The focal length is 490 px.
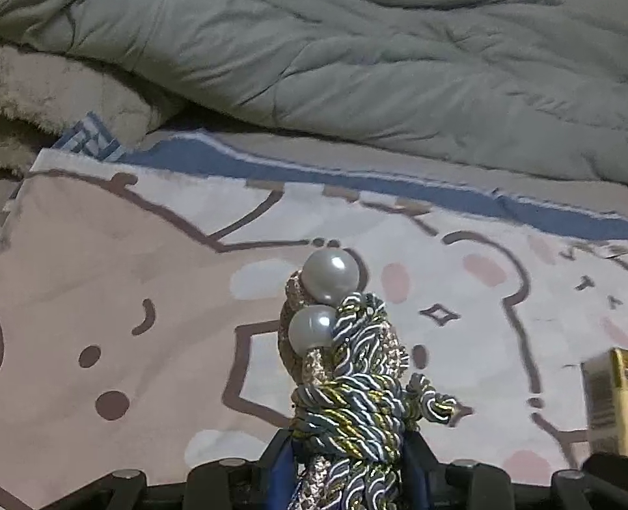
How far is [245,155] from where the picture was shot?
551 mm

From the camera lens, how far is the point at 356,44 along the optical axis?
665 millimetres

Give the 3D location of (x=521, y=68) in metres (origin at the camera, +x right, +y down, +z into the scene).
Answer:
(0.367, -0.354, 0.786)

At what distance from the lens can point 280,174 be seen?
1.730ft

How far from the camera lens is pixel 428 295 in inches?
17.01

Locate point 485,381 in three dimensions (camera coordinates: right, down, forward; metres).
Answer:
(0.138, 0.100, 0.366)

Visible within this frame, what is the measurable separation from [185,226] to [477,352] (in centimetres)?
29.0

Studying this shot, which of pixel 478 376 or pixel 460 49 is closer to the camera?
pixel 478 376

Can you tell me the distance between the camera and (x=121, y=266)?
0.403m

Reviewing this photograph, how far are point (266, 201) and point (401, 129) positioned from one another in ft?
0.895

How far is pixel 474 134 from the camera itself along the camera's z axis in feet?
2.251

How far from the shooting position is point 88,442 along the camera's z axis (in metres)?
0.278

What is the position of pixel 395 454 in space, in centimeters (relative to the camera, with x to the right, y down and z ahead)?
(2.2, 5.3, 12.1)

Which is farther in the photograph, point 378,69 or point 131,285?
point 378,69

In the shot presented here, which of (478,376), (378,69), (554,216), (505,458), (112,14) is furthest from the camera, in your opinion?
(378,69)

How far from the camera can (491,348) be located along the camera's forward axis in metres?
0.396

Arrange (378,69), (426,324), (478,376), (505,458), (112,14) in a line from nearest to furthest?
(505,458), (478,376), (426,324), (112,14), (378,69)

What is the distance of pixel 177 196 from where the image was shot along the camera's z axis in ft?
1.527

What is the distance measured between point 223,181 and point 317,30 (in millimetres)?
313

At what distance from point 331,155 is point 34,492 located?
51.9 centimetres

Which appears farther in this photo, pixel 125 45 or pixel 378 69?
pixel 378 69

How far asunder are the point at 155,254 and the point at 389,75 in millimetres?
427

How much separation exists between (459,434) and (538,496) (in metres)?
0.259
